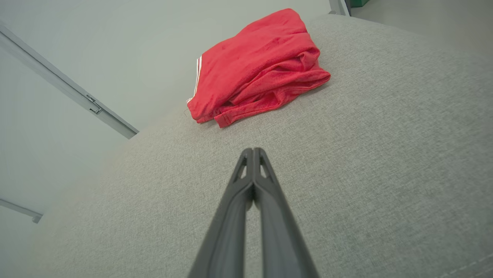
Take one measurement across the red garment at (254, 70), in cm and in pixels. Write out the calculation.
Real size ~ 18.5 cm
Edges: (188, 107), (311, 40)
Size in pixels = sqrt((311 - 188)**2 + (107 - 40)**2) = 140 px
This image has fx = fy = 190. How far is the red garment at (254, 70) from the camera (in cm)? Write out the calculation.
Depth = focal length * real size / size in pixels = 190 * 18.5 / 140 = 25.1 cm
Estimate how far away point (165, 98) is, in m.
0.781
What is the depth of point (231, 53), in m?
0.276
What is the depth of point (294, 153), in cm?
19.1
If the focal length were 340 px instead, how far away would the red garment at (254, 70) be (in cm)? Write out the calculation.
Depth = focal length * real size / size in pixels = 340 * 18.5 / 140 = 44.9 cm
